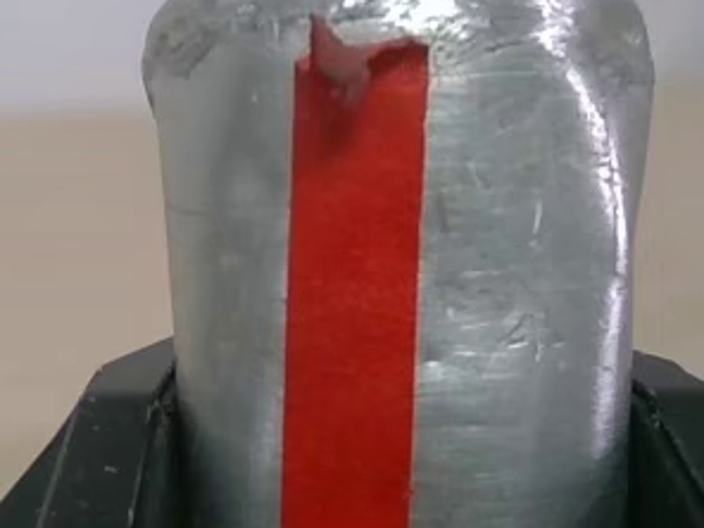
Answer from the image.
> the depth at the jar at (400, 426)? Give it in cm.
It's about 7 cm away.
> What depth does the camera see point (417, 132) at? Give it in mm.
The depth is 67 mm.
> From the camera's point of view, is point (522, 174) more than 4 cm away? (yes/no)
Yes
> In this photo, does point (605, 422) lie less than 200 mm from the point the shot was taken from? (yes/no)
Yes
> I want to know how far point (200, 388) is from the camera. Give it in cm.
Roughly 7 cm from the viewpoint.
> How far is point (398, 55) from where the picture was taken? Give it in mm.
67 mm.
